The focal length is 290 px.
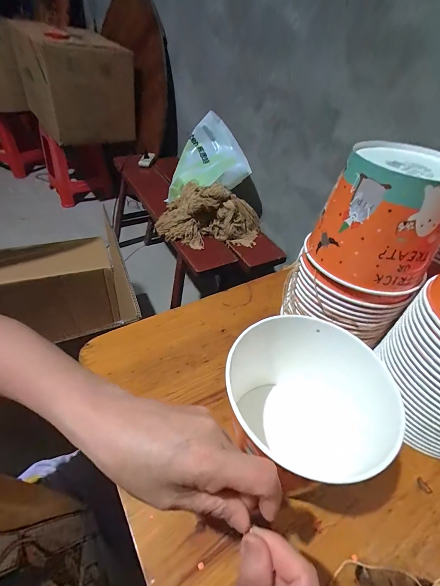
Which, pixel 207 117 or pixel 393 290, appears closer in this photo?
pixel 393 290

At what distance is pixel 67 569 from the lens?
0.241m

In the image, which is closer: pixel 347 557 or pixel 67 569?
pixel 67 569

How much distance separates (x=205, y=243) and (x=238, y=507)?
875 mm

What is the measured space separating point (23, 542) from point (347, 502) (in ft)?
1.024

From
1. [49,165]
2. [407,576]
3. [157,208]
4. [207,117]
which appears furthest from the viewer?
[49,165]

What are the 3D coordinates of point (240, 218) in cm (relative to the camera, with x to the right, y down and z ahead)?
(7.3, -26.1, 101.4)

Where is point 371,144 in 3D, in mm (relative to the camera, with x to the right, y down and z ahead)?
(184, -181, 351)

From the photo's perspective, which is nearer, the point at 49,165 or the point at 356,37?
the point at 356,37

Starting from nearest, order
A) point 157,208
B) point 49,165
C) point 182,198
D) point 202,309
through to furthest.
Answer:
point 202,309
point 182,198
point 157,208
point 49,165

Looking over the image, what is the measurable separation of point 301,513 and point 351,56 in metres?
1.004

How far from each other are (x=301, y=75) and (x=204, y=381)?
941 mm

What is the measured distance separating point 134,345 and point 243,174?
82.1cm

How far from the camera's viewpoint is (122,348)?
0.442 meters

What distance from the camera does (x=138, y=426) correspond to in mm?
197

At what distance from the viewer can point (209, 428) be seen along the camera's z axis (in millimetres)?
193

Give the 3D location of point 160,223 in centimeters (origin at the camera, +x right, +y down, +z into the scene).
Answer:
(-20.9, -24.2, 100.8)

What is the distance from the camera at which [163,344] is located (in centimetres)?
45.1

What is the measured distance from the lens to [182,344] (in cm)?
45.5

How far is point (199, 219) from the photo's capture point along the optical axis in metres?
0.993

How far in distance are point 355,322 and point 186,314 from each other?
26.5 centimetres

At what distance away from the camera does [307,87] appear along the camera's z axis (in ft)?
2.919

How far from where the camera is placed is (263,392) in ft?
1.310
